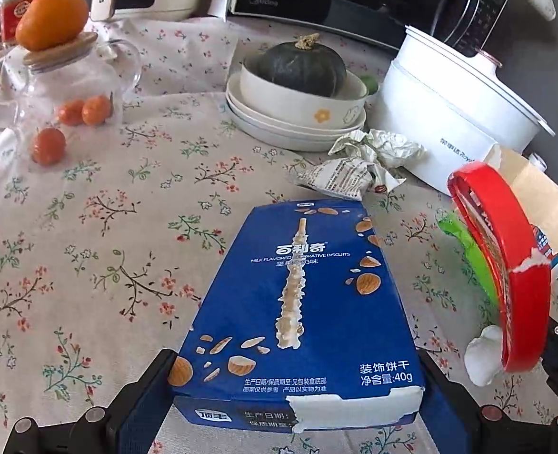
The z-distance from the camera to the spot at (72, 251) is 20 cm.
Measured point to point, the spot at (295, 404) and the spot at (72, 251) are 21 cm apart.
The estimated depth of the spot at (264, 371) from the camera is 9 cm.
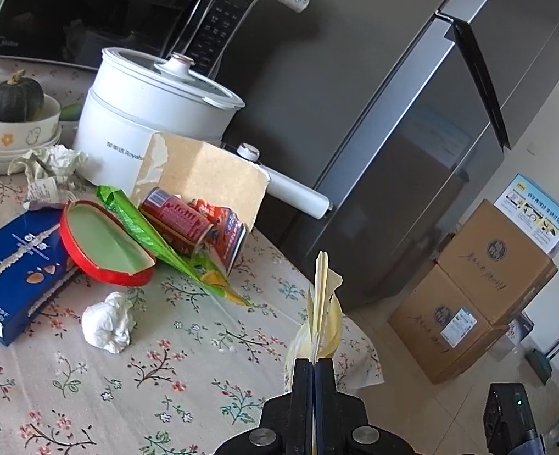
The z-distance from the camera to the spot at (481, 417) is 102 cm.
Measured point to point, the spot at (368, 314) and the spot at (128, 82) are 112 cm apart.
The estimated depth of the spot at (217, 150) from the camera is 43 cm.
